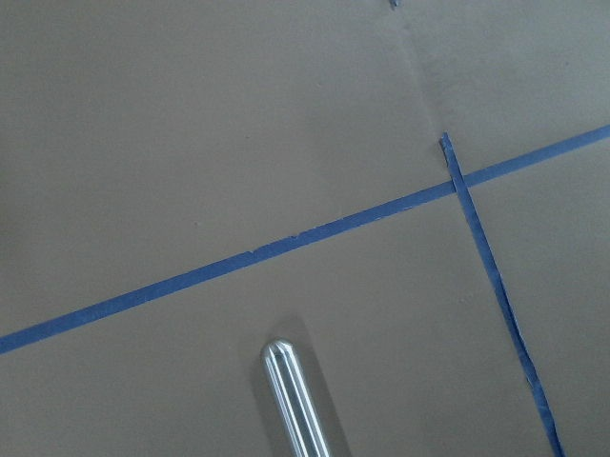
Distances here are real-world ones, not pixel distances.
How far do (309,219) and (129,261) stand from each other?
0.124m

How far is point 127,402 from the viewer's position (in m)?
0.282

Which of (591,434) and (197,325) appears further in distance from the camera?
(591,434)

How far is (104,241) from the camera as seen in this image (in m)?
0.289

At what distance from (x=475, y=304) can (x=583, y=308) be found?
0.094 metres

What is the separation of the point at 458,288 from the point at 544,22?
0.238 meters

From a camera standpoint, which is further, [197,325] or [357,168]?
[357,168]

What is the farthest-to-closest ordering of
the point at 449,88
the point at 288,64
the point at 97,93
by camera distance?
the point at 449,88 > the point at 288,64 > the point at 97,93

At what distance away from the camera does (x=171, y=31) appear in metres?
0.311

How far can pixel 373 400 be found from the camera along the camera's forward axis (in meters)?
0.311

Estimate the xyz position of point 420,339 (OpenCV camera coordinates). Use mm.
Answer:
(84, 79, 322)

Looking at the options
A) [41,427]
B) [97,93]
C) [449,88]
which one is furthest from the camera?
[449,88]

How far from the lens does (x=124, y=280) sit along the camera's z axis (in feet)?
0.948

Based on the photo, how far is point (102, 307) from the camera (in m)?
0.285

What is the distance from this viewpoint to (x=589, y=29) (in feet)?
1.243

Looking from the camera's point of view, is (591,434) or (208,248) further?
(591,434)

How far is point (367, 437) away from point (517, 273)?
6.56 inches

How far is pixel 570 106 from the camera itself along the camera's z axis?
36.7cm

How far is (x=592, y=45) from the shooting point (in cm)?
37.8

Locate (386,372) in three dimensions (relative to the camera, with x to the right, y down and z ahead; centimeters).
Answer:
(5.7, 10.1, 31.5)

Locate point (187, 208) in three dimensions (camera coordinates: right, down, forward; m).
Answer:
(-0.080, -0.016, 0.301)

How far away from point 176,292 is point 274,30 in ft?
0.658

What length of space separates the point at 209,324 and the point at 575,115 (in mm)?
336
